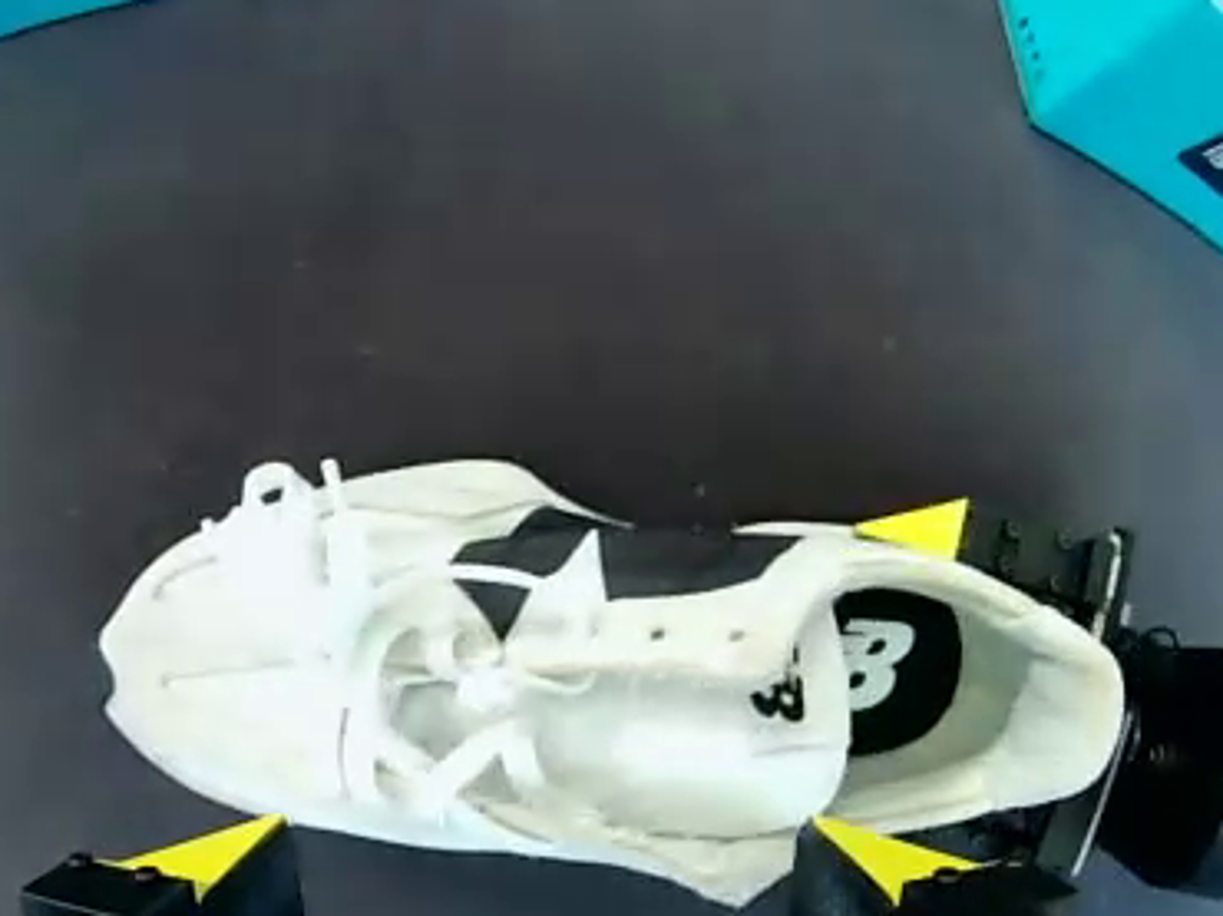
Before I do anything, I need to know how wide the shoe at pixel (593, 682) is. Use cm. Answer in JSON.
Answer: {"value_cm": 7.9}
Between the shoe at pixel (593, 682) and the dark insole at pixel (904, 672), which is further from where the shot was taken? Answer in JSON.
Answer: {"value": "dark insole"}
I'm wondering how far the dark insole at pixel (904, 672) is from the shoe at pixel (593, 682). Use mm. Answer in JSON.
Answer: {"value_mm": 119}
